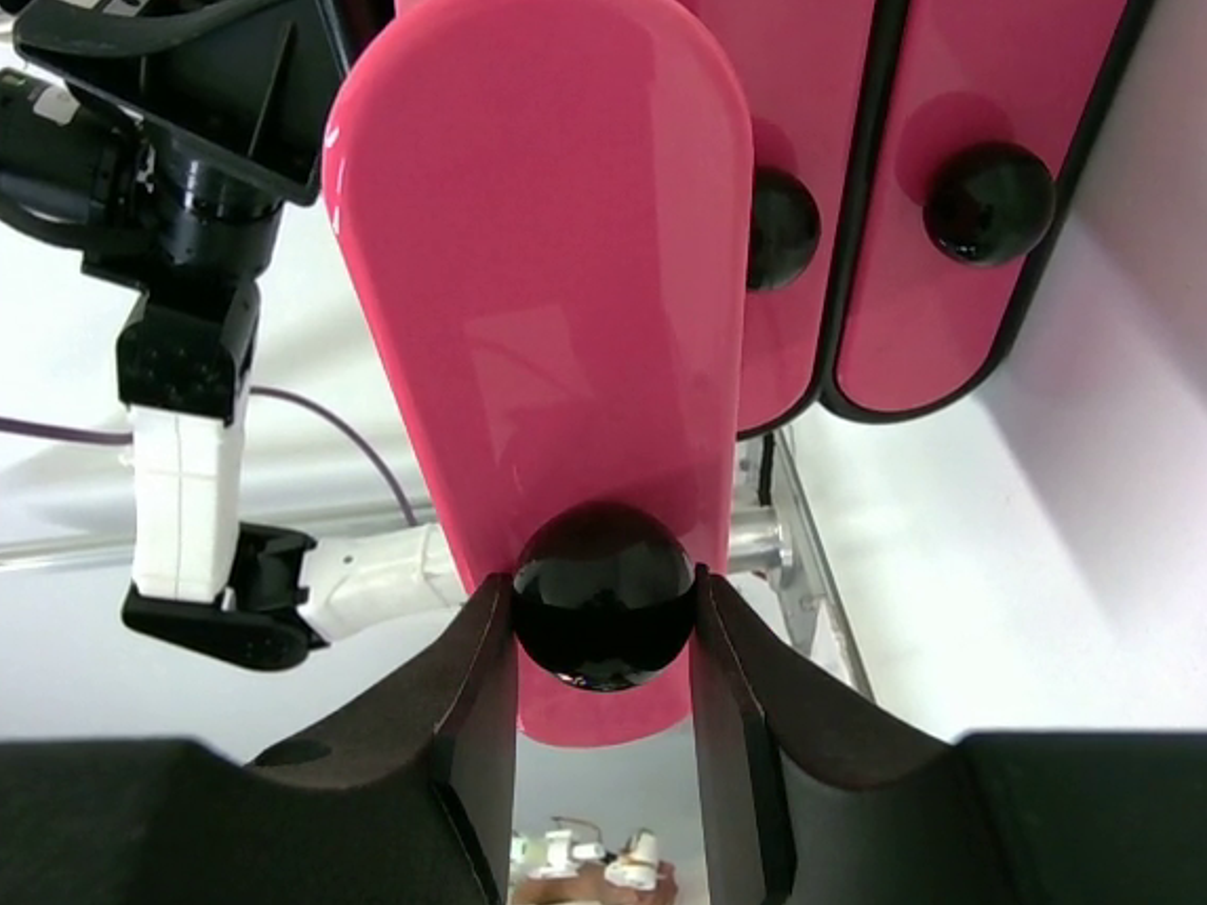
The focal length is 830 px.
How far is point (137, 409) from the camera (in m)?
0.44
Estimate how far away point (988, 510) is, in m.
0.30
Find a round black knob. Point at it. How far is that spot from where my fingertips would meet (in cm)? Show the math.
Where the fingertips would meet: at (608, 590), depth: about 14.9 cm
Round black knob: at (991, 207), depth: about 19.9 cm
Ahead = object depth - fingertip depth = 19.9 - 14.9 = 5.0 cm
Right of the fingertips: about 9.1 cm
Down from the fingertips: about -8.5 cm
Total distance = sqrt(ahead^2 + right^2 + down^2) = sqrt(5.0^2 + 9.1^2 + (-8.5)^2) = 13.4 cm
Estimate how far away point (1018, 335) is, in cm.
26.6
